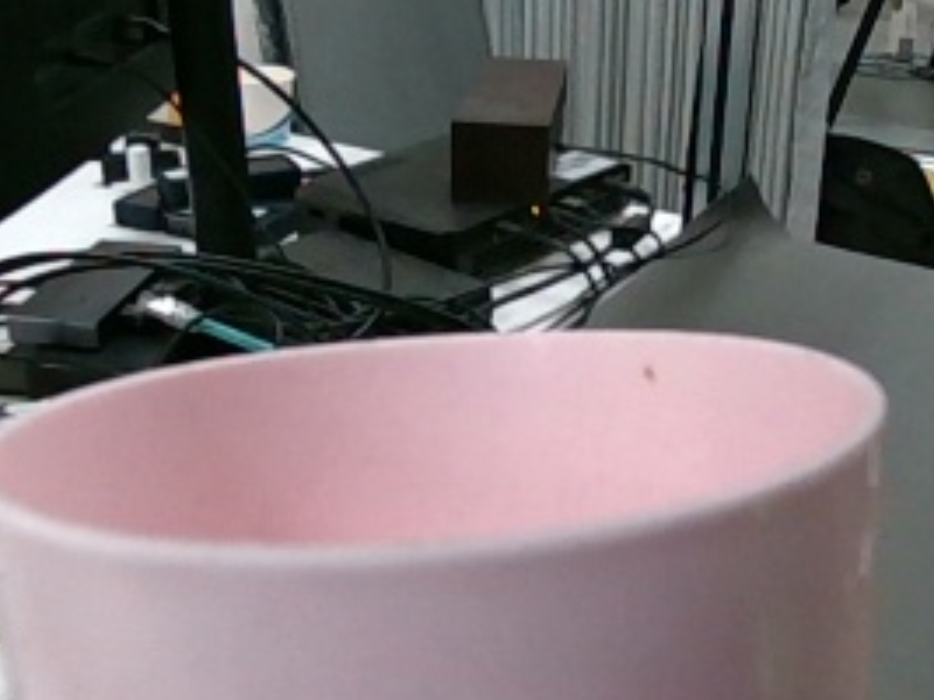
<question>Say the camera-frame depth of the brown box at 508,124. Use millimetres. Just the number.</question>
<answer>1110</answer>
